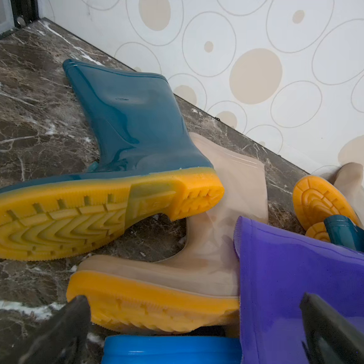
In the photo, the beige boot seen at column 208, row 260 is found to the right of the gripper.
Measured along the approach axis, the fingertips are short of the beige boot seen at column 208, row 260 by 4 inches.
